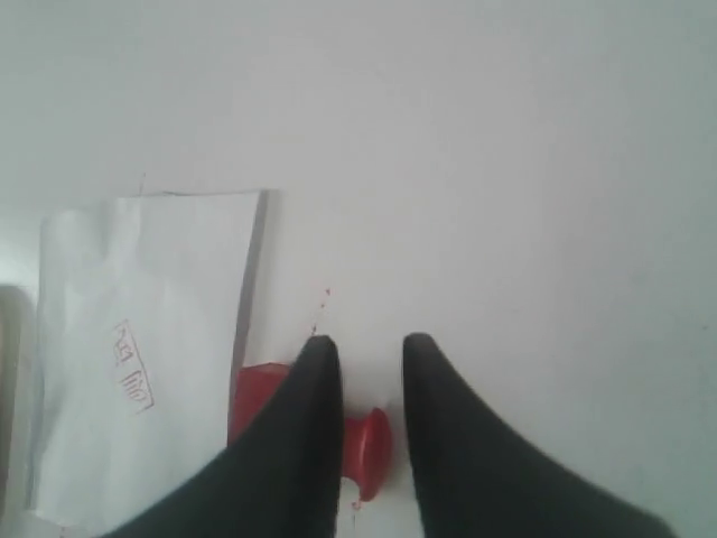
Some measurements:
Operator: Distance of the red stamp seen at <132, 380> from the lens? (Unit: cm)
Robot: roughly 24.0 centimetres
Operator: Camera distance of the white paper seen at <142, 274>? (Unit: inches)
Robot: roughly 9.6 inches
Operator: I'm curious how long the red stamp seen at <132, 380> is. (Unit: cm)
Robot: roughly 3.9 centimetres
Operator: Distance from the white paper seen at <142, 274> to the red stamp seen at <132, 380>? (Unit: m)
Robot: roughly 0.046 metres
